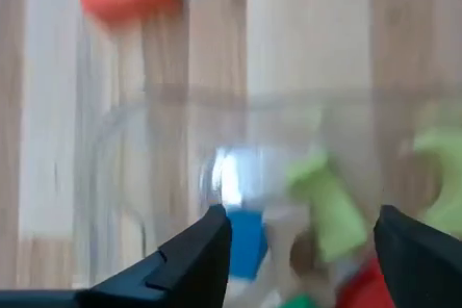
**Horizontally speaking, would a leftward step take the gripper away from the blue block @ (250, 241)? Return JSON.**
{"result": false}

**Down or up — which way should the gripper shift in the frame to approach the blue block @ (250, 241)? Return JSON.**
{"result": "down"}

**If the camera-carrying gripper advances 5.2 inches, do the fingertips travel past the point even with the blue block @ (250, 241)? Return JSON.**
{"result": true}

